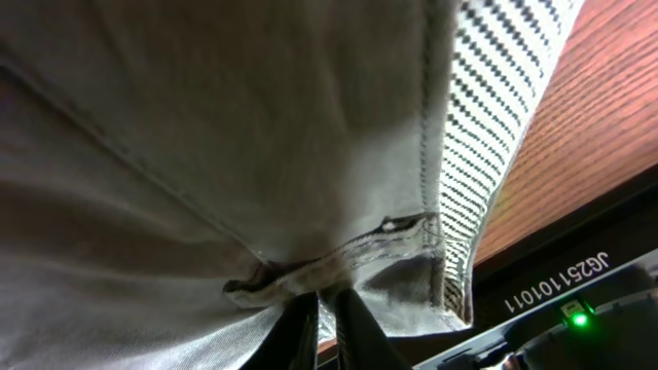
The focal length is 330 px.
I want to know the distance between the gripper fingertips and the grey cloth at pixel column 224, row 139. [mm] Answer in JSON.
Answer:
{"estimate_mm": 54}
